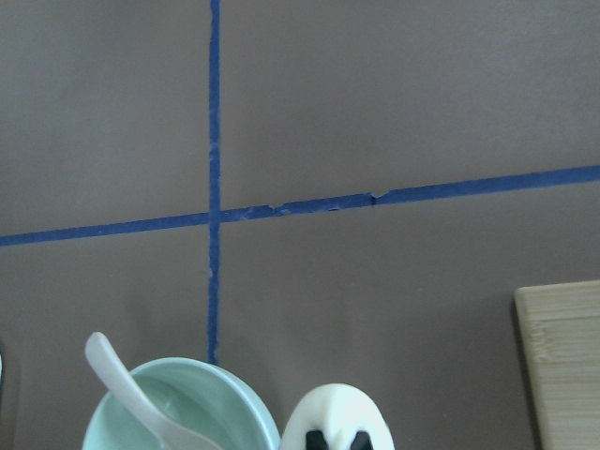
Q: What distance separates the bowl seen at (217, 403) from the camera? No need to be exact.
A: 12 inches
Q: Point (375, 318) further away than point (368, 32)?
A: no
Q: How far is point (147, 269) from where the picture was taken? No need to be exact.
A: 14 inches
Q: What's the camera depth reading for point (564, 154)? No need to be exact.
A: 11 inches
Q: farther from camera: point (329, 101) than point (342, 421)?
A: yes
Q: Is the camera more than 5 inches away from point (427, 44)?
A: yes
